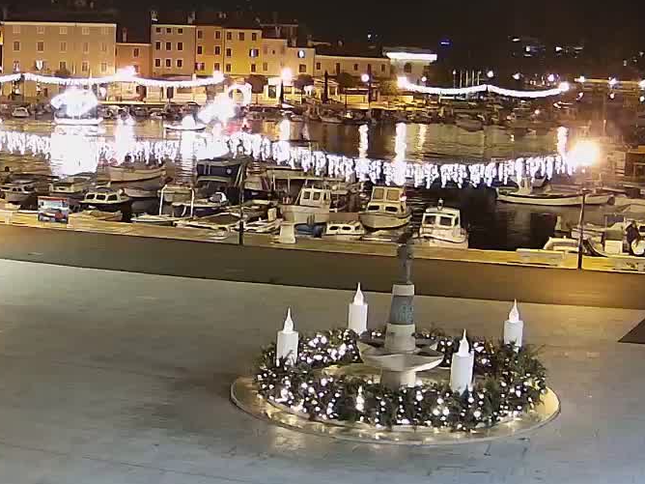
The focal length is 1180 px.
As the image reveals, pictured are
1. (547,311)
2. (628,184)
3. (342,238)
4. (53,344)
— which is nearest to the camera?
(53,344)

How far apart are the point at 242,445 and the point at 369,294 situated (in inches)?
358

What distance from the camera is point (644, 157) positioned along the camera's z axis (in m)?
82.2

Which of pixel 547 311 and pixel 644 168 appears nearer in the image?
pixel 547 311

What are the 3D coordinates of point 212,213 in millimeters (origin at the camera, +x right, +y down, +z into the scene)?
(-4402, -1140, 47298)

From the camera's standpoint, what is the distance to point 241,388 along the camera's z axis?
52.4 ft

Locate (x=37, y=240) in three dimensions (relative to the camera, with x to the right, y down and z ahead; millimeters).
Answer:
(-6794, -3, 27631)

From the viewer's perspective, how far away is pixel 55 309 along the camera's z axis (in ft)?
67.2

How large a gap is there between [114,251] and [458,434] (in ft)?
45.3

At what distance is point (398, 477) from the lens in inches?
519

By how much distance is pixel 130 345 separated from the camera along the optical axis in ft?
59.9

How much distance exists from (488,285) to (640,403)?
26.2 ft

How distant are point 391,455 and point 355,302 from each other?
3015 millimetres

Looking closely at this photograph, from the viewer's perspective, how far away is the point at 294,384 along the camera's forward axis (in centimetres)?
1521

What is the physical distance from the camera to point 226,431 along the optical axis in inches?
570

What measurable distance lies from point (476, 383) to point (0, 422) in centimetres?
591

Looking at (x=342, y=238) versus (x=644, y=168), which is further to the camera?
(x=644, y=168)

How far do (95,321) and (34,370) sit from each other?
317 cm

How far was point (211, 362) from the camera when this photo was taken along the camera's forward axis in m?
17.5

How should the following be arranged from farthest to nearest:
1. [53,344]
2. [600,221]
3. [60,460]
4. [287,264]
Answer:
1. [600,221]
2. [287,264]
3. [53,344]
4. [60,460]

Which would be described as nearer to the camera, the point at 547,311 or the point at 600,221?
the point at 547,311

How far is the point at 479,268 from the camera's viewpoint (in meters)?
26.1

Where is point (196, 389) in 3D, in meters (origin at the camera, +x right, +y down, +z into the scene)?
(-1.72, 1.99, 16.08)
